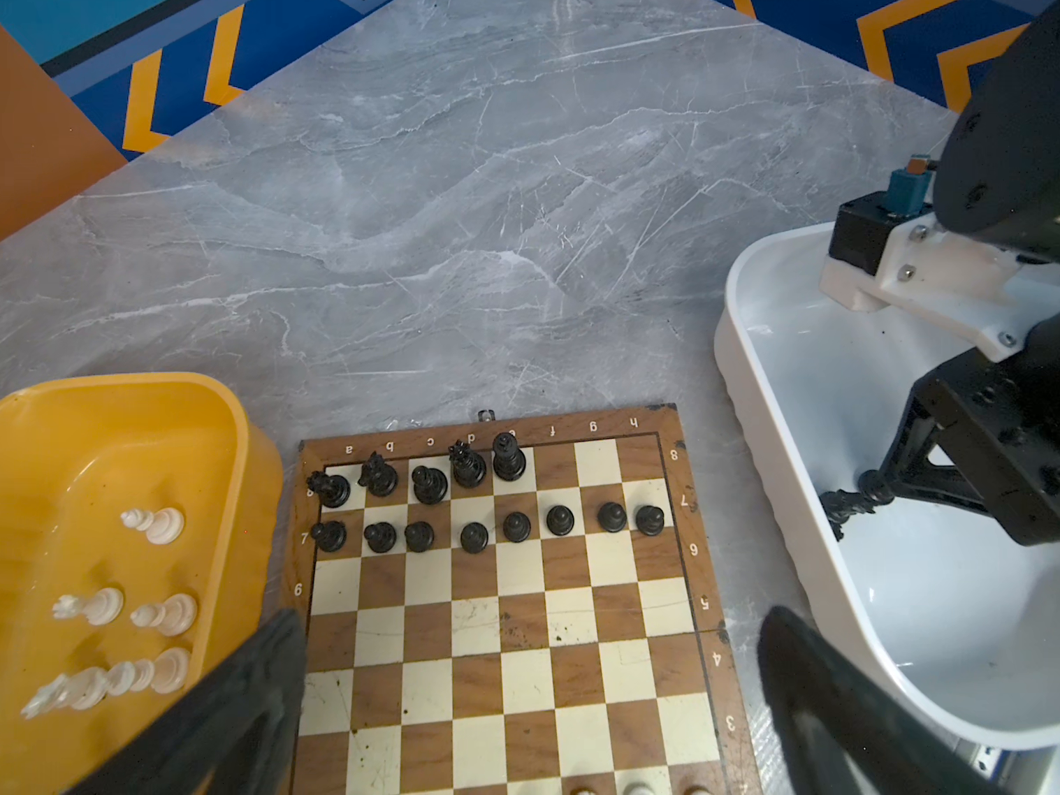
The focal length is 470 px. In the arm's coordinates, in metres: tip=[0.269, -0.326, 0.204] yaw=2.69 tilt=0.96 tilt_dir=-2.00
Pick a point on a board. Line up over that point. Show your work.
Board: pixel (497, 647)
Going straight down, the gripper lands at: (538, 638)
Gap right in the picture ~ -0.022 m
Gap up in the picture ~ -0.004 m
Picture right, in the arm's axes = (cos(yaw), sin(yaw)) = (cos(2.69), sin(2.69)) = (-0.900, 0.436)
Picture up, in the arm's axes = (-sin(yaw), cos(yaw)) = (-0.436, -0.900)
Move = gap right * picture right + gap up * picture up = -0.022 * (-0.900, 0.436) + (-0.004) * (-0.436, -0.900) = (0.022, -0.006) m
Target = tip + move = (0.269, -0.326) + (0.022, -0.006) = (0.291, -0.332) m
Length of the move = sqrt(0.022**2 + (-0.006)**2) = 0.023 m
Lined up before moving (within 0.02 m)? 0.023 >= 0.02, so no
